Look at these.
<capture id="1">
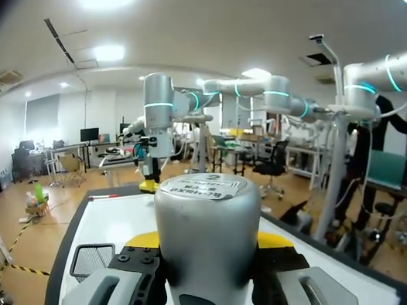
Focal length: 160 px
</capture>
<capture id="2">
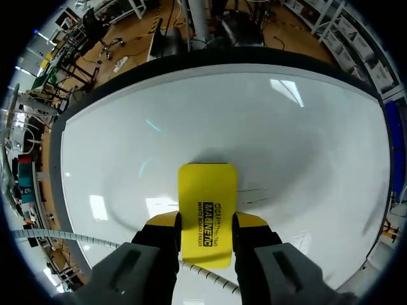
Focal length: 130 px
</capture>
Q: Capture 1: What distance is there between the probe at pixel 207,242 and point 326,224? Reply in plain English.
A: It's about 4.0 ft.
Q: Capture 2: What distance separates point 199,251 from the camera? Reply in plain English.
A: Point 199,251 sits about 0.3 ft away.
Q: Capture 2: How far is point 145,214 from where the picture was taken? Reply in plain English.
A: It's roughly 0.5 ft from the lens.
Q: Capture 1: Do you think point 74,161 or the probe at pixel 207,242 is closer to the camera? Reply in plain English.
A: The probe at pixel 207,242, it seems.
